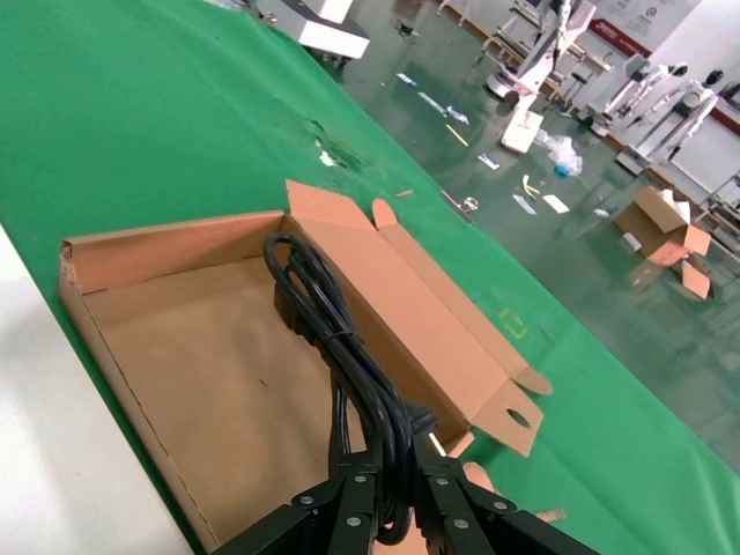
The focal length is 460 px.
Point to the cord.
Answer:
(333, 330)

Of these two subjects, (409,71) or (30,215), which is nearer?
(30,215)

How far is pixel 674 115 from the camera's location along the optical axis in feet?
20.307

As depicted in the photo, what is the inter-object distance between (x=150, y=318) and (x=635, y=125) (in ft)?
25.676

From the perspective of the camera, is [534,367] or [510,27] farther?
[510,27]

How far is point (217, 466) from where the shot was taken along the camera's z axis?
0.276 metres

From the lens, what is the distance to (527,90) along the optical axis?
5.091 metres

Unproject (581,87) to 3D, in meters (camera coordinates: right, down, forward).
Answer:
(3.191, -2.960, 6.873)

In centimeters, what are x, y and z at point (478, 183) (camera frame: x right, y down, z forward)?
(73.3, -67.6, 314.4)

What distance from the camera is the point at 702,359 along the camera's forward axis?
315.7 cm

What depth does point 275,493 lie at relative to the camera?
0.283 meters

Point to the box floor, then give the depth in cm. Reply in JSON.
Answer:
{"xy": [209, 370], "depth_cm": 31.7}

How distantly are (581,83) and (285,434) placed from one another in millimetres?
7930

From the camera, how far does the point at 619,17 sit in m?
6.455

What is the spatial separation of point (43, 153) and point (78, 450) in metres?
0.264

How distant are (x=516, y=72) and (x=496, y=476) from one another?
231.11 inches

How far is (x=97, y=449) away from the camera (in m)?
0.245

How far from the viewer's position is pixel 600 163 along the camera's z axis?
5.588 m
